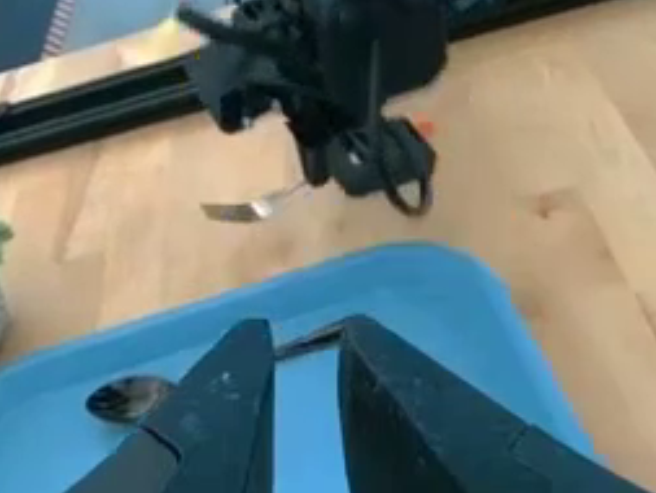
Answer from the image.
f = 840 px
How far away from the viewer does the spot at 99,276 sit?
592 millimetres.
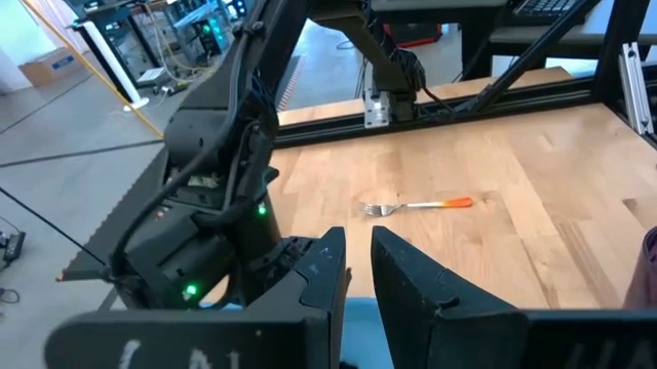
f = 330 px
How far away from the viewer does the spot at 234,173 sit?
234 millimetres.
